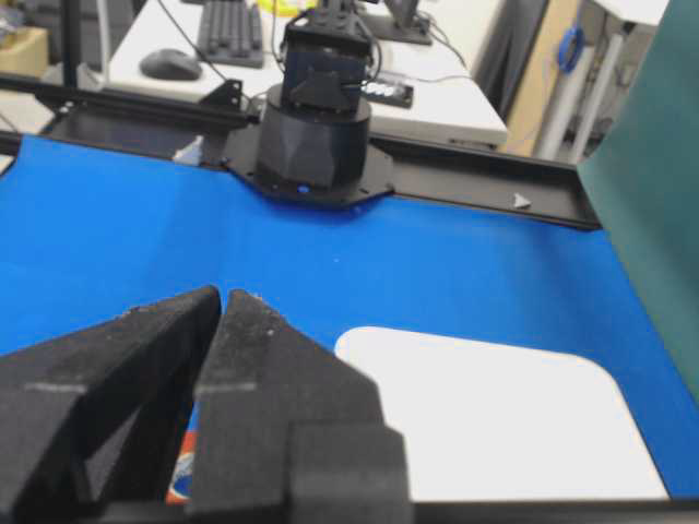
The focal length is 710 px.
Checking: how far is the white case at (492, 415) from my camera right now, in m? about 0.468 m
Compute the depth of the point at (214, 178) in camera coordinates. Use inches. about 31.2 in
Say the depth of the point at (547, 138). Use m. about 2.262 m
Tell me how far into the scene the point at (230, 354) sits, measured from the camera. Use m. about 0.081 m
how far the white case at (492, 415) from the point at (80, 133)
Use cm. about 62.4 cm
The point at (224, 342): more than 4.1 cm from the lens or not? yes
